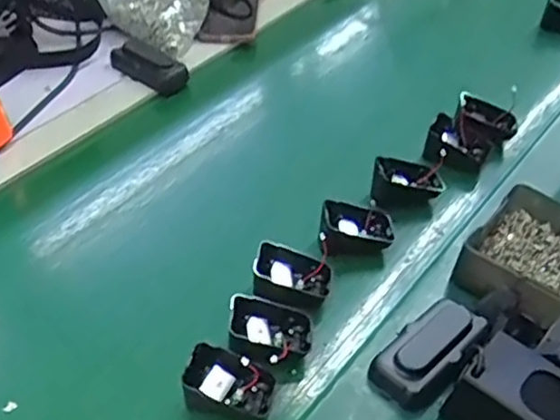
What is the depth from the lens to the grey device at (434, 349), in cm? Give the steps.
Edges: (386, 398), (473, 311)
Real size parallel to the image plane ≈ 9.8 cm
Size in pixels = √((473 - 386)² + (398 - 311)²) = 123 px
Focal length ≈ 660 px
Distance from the camera = focal length × real size / size in pixels = 660 × 9.8 / 123 = 52.6 cm
